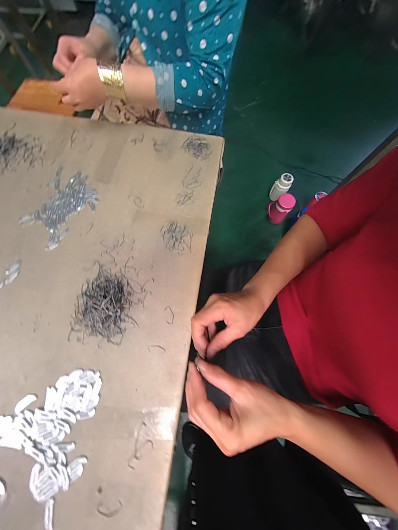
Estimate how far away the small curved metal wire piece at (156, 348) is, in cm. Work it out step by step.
Edge pixels: (148, 348), (165, 349)
Real size ≈ 3.4 cm
Size in the image = √((165 - 148)² + (349 - 348)²) = 17 px
Focal length ≈ 180 px
Distance = focal length · real size / size in the image = 180 · 3.4 / 17 = 36.0 cm
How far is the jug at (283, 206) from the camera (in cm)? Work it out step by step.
Edge pixels: (291, 194), (269, 221)
Real size ≈ 24.0 cm
Size in the image = √((291 - 269)² + (221 - 194)²) = 35 px
Distance = focal length · real size / size in the image = 180 · 24.0 / 35 = 123.4 cm
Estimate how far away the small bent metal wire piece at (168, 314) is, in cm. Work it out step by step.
Edge pixels: (168, 306), (170, 324)
Real size ≈ 3.9 cm
Size in the image = √((170 - 168)² + (324 - 306)²) = 18 px
Distance = focal length · real size / size in the image = 180 · 3.9 / 18 = 39.0 cm
